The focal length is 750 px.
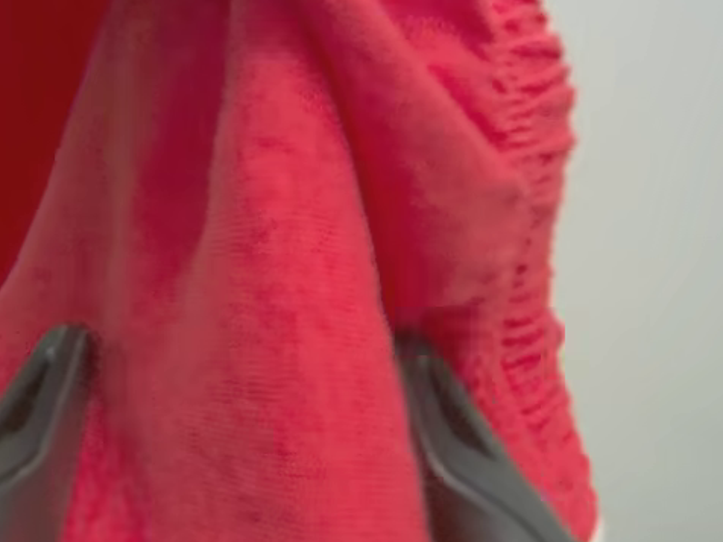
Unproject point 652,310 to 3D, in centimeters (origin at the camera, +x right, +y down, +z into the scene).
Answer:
(20.9, 3.0, 57.6)

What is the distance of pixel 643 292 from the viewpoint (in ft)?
1.886

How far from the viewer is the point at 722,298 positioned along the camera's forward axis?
0.559m

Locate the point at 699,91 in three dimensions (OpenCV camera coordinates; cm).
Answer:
(21.8, -11.6, 52.7)

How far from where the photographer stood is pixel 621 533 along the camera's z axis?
25.00 inches

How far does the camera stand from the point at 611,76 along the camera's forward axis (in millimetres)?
541

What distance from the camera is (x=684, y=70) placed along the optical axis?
20.72 inches

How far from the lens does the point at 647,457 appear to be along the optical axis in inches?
24.00

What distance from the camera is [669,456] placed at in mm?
603

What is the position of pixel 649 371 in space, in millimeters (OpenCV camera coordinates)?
(213, 76, 589)

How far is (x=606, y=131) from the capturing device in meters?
0.552

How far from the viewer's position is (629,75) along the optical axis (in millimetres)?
538
